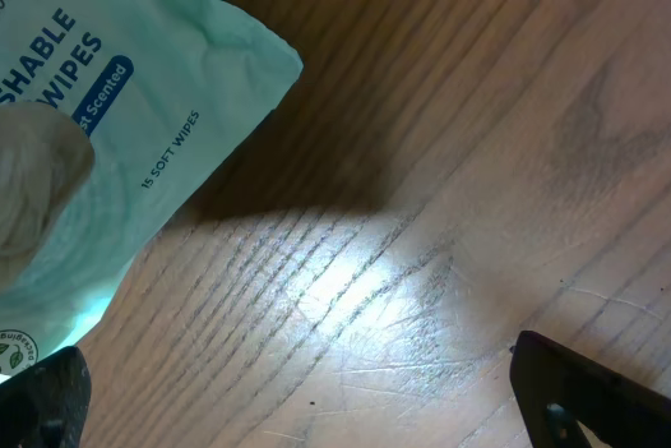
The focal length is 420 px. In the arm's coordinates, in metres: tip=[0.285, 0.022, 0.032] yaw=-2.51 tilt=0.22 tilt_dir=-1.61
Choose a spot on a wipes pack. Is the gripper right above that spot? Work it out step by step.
Wipes pack: at (165, 74)
Where the gripper would land: (272, 297)
Offset right in the picture ≈ -0.027 m
Offset up in the picture ≈ 0.067 m
Picture right, in the arm's axes = (cos(yaw), sin(yaw)) = (cos(-2.51), sin(-2.51)) = (-0.807, -0.590)
Picture up, in the arm's axes = (-sin(yaw), cos(yaw)) = (0.590, -0.807)
Move = offset right × picture right + offset up × picture up = -0.027 × (-0.807, -0.590) + 0.067 × (0.590, -0.807) = (0.061, -0.038) m
Target = tip + move = (0.285, 0.022) + (0.061, -0.038) = (0.346, -0.016) m
Length of the move = √(0.061² + (-0.038)²) = 0.072 m
Lined up (within 0.02 m)? 0.072 ≥ 0.02, so no
